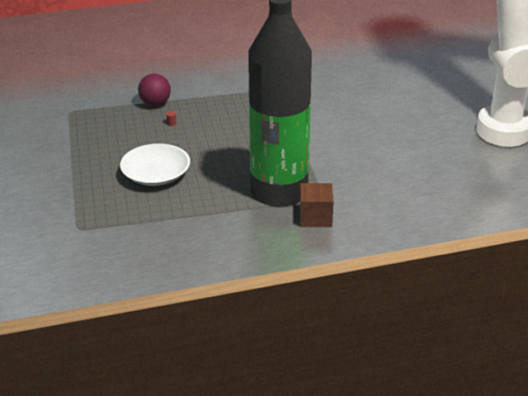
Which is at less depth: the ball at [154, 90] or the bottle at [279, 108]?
The bottle
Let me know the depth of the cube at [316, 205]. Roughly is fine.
Roughly 1.3 m
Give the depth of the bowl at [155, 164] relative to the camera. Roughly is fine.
Roughly 1.5 m
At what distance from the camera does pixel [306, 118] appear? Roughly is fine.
Roughly 1.3 m
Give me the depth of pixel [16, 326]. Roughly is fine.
Roughly 1.0 m
